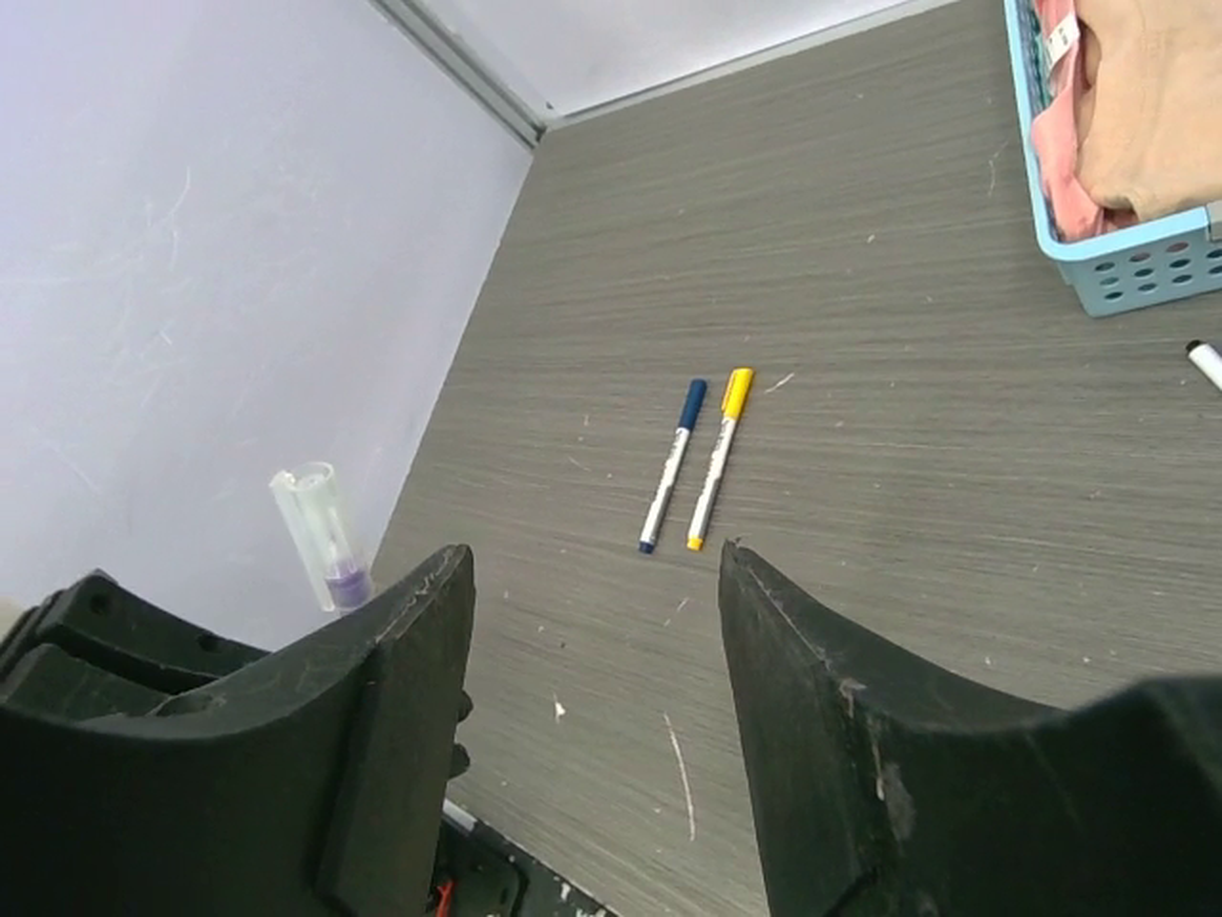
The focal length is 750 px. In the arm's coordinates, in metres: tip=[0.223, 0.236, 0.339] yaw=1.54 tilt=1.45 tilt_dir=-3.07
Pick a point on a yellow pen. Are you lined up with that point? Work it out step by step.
Yellow pen: pixel (739, 381)
Going straight down, the gripper lands at: (1006, 767)
Gap right in the picture ≈ -0.110 m
Gap up in the picture ≈ 0.278 m
Picture right, in the arm's axes = (cos(yaw), sin(yaw)) = (cos(1.54), sin(1.54)) = (0.031, 1.000)
Picture up, in the arm's axes = (-sin(yaw), cos(yaw)) = (-1.000, 0.031)
Move = gap right · picture right + gap up · picture up = -0.110 · (0.031, 1.000) + 0.278 · (-1.000, 0.031) = (-0.281, -0.101) m
New position = tip + move = (0.223, 0.236) + (-0.281, -0.101) = (-0.058, 0.135) m
Length of the move = √((-0.281)² + (-0.101)²) = 0.299 m
Lined up (within 0.02 m)? 0.299 ≥ 0.02, so no
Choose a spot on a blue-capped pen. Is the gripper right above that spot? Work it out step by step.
Blue-capped pen: pixel (697, 386)
Going straight down, the gripper lands at: (1006, 767)
Gap right in the picture ≈ -0.146 m
Gap up in the picture ≈ 0.291 m
Picture right, in the arm's axes = (cos(yaw), sin(yaw)) = (cos(1.54), sin(1.54)) = (0.031, 1.000)
Picture up, in the arm's axes = (-sin(yaw), cos(yaw)) = (-1.000, 0.031)
Move = gap right · picture right + gap up · picture up = -0.146 · (0.031, 1.000) + 0.291 · (-1.000, 0.031) = (-0.296, -0.137) m
New position = tip + move = (0.223, 0.236) + (-0.296, -0.137) = (-0.073, 0.099) m
Length of the move = √((-0.296)² + (-0.137)²) = 0.326 m
Lined up (within 0.02 m)? 0.326 ≥ 0.02, so no
